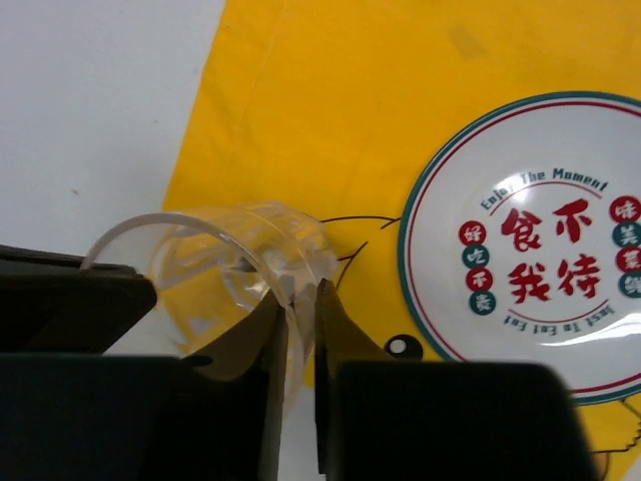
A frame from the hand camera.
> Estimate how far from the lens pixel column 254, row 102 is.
Around 0.299 m.
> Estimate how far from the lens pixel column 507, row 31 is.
Around 0.256 m.
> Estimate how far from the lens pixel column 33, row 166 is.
Around 0.352 m.
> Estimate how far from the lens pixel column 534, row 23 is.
Around 0.252 m.
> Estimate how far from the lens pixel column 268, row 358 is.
Around 0.079 m.
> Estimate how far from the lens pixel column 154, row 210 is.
Around 0.328 m.
